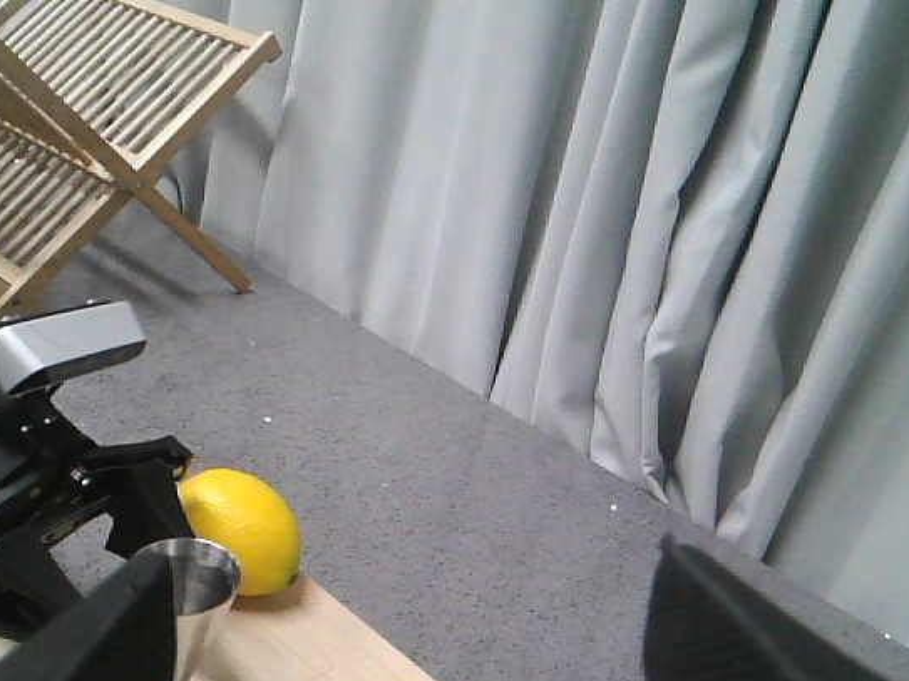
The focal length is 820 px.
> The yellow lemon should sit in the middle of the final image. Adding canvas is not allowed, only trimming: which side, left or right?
right
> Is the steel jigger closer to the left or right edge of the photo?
left
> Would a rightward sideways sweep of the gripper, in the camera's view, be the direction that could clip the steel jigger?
no
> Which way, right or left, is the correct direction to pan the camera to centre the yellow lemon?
left
